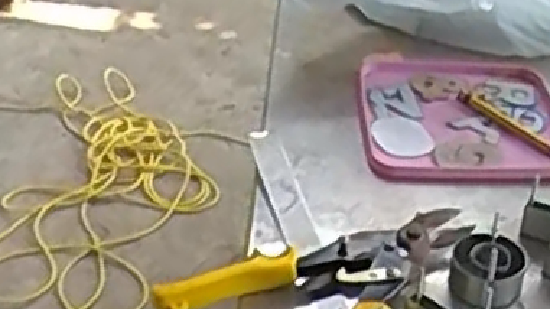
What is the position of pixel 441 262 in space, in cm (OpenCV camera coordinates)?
(12.4, 8.0, 70.4)

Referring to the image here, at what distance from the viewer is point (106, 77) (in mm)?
2434

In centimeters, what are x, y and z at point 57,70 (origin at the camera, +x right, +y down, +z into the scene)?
(-53.7, -20.7, 253.1)

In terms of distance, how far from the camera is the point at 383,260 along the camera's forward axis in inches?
27.09

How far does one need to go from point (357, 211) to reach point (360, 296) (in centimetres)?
12.1

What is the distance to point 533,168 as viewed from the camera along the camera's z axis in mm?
812

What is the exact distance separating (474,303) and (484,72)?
0.356 m

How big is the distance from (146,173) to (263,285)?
1.489 metres

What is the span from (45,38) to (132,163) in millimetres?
619

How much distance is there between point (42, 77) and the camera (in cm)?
248.8

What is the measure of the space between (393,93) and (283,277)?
12.11 inches

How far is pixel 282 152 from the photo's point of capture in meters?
0.831

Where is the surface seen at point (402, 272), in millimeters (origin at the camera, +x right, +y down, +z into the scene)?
(90, 83, 669)

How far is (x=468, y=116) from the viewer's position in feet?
2.909

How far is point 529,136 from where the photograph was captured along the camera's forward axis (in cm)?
86.4

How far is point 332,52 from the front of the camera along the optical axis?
101.1 cm

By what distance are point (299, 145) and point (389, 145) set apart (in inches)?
3.43

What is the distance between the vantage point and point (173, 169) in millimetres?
2145
